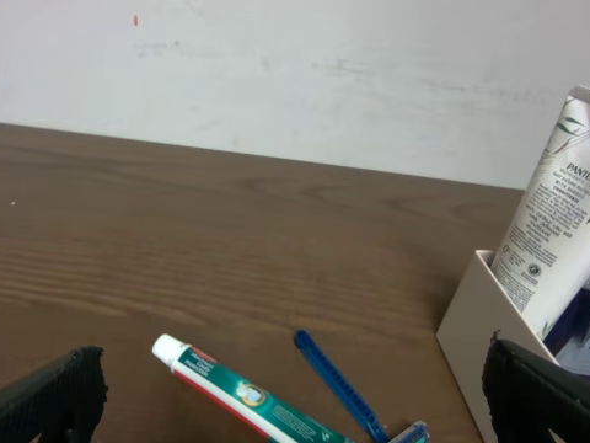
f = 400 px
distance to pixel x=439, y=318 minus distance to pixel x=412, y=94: -7.9 inches
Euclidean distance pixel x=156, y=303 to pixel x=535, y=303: 11.0 inches
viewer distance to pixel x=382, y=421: 10.6 inches
